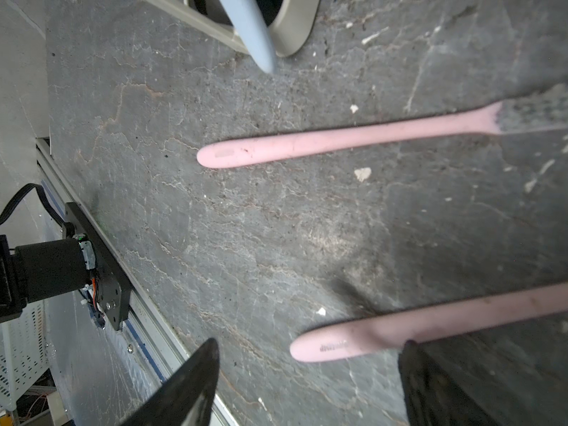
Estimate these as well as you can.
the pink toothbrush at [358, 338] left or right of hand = Right
